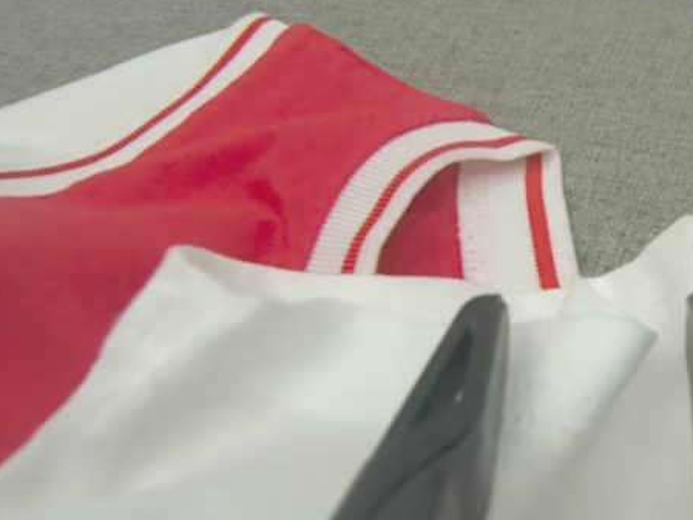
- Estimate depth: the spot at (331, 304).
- About 12.6 centimeters from the camera.
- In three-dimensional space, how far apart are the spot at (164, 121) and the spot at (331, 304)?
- Straight line: 9.2 centimeters.
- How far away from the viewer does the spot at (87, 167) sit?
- The camera is 19.6 centimeters from the spot at (87, 167).
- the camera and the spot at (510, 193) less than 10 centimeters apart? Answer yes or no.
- no
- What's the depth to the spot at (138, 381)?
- 11.7 centimeters.
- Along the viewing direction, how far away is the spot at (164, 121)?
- Somewhere near 19.9 centimeters.
